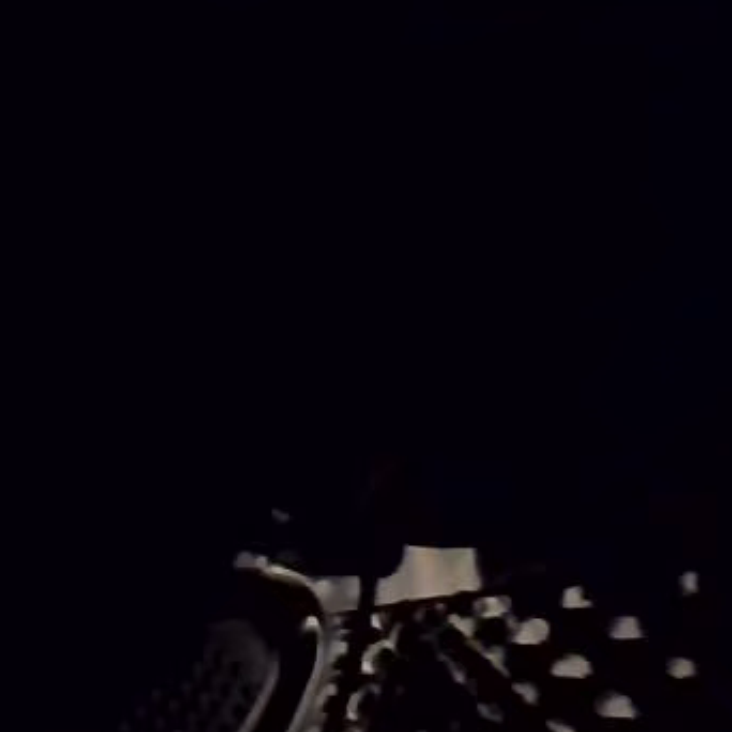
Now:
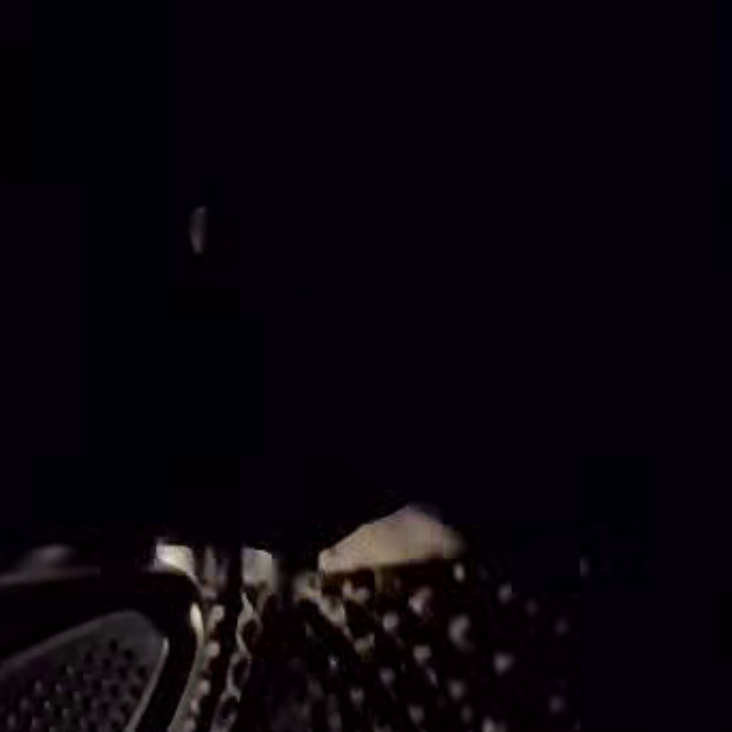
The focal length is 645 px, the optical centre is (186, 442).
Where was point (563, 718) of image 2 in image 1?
on the gripper
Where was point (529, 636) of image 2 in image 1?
on the gripper
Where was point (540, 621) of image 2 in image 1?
on the gripper
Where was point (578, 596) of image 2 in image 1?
on the gripper
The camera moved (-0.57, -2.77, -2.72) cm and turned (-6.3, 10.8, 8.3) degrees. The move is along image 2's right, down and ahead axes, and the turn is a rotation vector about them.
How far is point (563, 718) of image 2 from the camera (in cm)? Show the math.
In image 1: it moves with the camera, so can't triangulate
Depth by eye ≈ 6.6 cm
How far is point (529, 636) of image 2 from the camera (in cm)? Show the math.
In image 1: it moves with the camera, so can't triangulate
Depth by eye ≈ 7.2 cm
